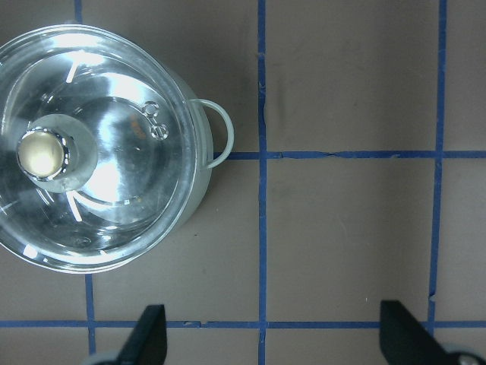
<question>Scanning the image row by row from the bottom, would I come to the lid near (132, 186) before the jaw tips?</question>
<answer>no</answer>
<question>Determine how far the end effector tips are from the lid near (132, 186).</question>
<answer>0.300 m</answer>
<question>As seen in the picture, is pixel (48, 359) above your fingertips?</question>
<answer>no</answer>
